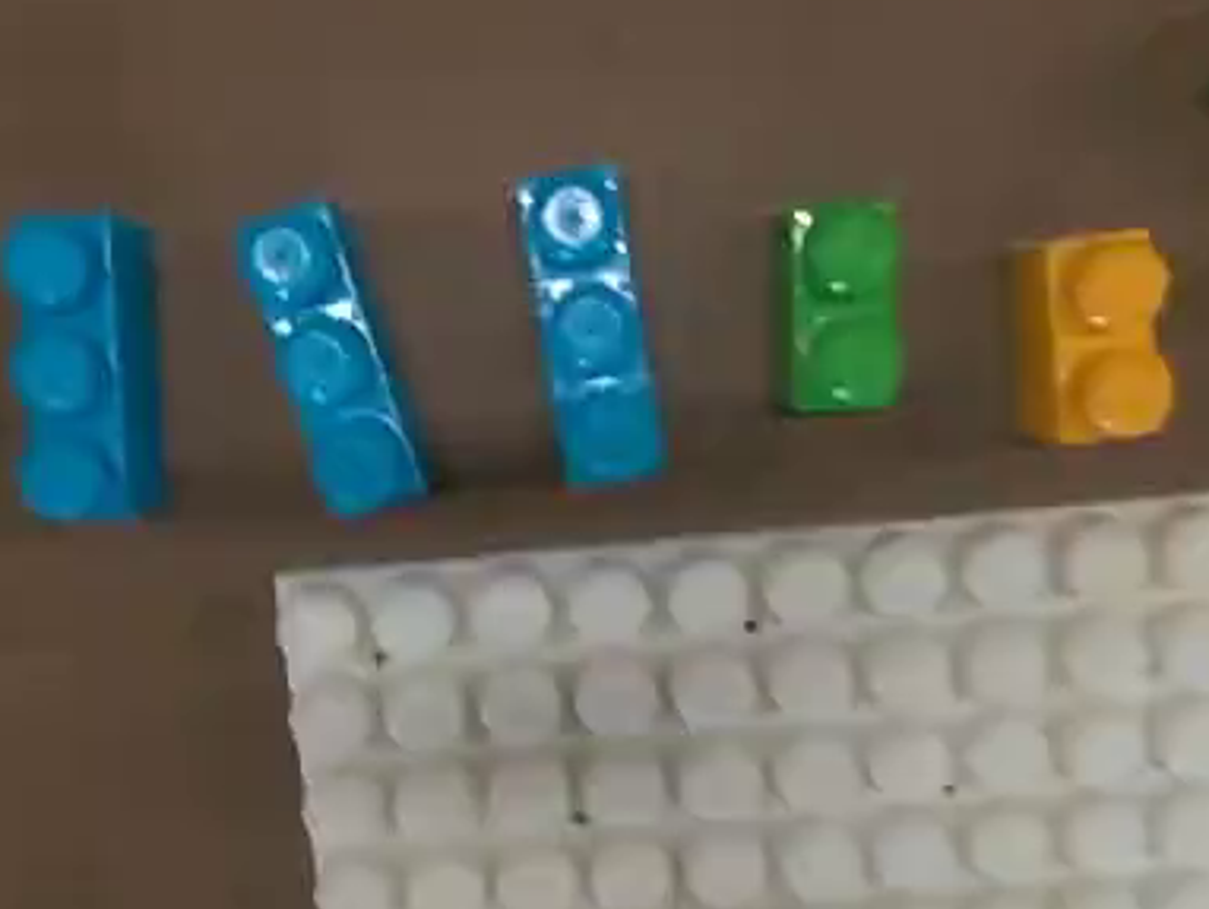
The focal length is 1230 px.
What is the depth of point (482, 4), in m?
0.395
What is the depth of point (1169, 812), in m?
0.404
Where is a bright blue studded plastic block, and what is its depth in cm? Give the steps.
Position in the image: (74, 267)
Opposite edges: (73, 216), (94, 516)
Size in pixels = sqrt((94 - 73)**2 + (516 - 216)**2) = 301 px
True size ~ 9.1 cm
Distance from the camera = focal length * true size / size in pixels = 1230 * 9.1 / 301 = 37.2 cm
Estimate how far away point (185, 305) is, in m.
0.416
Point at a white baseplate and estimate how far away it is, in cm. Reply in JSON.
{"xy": [1058, 764], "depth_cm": 40.4}
